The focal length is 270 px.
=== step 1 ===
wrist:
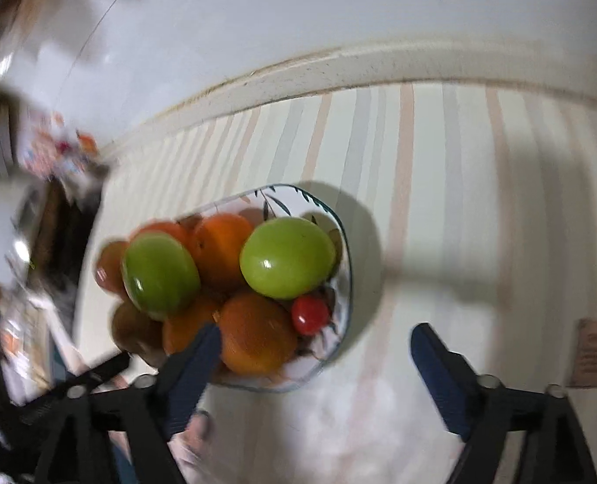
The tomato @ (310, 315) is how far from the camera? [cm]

15.7

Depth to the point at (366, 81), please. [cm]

23.1

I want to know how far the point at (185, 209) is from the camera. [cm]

30.7

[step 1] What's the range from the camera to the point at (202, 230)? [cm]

19.3

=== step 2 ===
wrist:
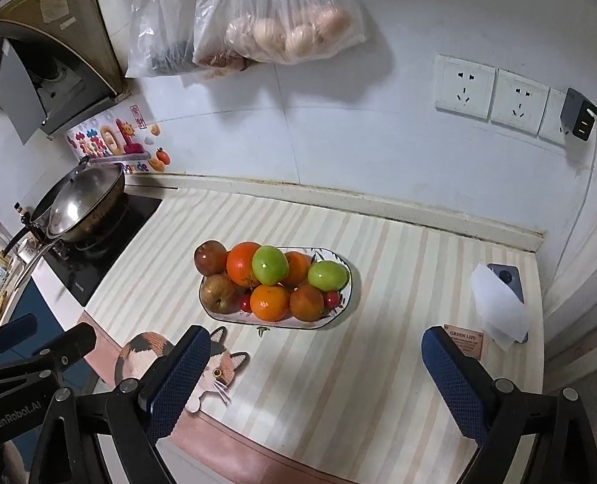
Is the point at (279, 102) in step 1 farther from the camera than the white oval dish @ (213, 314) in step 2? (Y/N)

N.

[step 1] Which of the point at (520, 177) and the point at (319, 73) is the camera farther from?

point at (319, 73)

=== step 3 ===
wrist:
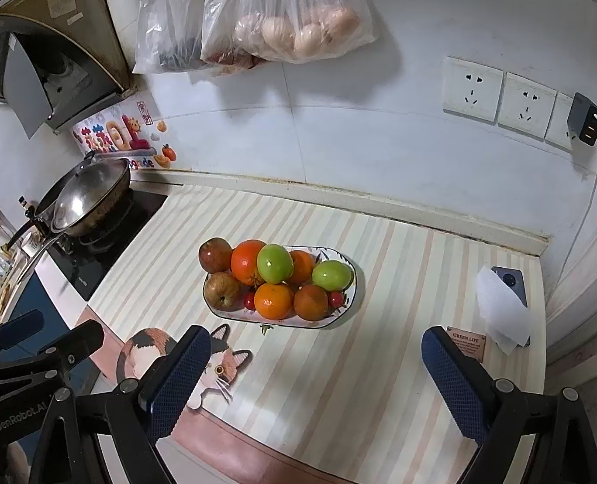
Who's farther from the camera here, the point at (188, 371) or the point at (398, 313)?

point at (398, 313)

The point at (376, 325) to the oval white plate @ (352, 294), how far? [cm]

6.3

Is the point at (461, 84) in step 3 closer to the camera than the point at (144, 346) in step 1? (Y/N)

N.

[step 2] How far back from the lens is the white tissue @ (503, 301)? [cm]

33.9

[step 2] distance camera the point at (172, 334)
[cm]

45.0

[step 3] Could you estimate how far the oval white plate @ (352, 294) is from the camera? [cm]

41.3

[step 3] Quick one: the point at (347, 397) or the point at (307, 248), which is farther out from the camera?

point at (307, 248)

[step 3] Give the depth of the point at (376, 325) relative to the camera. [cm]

40.0

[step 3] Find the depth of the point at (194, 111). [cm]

55.0

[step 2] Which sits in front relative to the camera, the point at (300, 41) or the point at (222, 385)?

point at (300, 41)

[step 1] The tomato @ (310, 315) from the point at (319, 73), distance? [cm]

23.0

